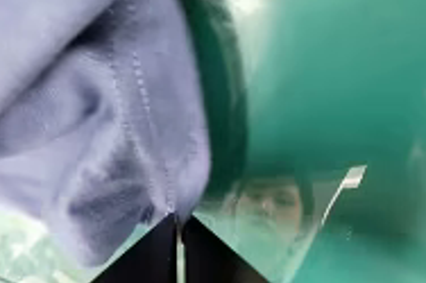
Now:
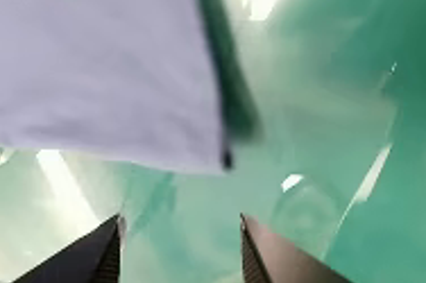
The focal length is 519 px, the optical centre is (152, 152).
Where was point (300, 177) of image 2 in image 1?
moved
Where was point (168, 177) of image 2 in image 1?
moved
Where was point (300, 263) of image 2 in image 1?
on the gripper
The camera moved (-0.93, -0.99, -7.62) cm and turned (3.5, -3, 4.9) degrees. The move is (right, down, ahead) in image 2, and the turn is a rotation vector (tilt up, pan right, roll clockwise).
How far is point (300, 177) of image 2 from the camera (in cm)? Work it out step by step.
Match in image 1: it moved, so can't triangulate
Depth ≈ 21.8 cm
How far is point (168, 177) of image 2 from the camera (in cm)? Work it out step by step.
Match in image 1: it moved, so can't triangulate
Depth ≈ 25.4 cm
